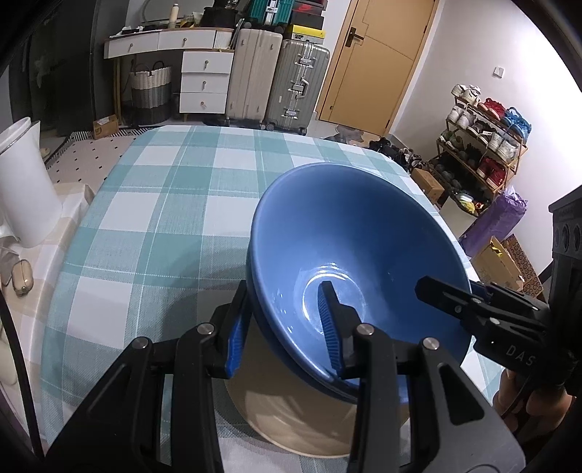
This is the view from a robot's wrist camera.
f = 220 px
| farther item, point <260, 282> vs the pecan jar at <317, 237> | Not in view. |
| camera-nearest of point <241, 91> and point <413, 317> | Point <413, 317>. |
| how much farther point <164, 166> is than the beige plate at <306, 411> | 9.1 inches. |
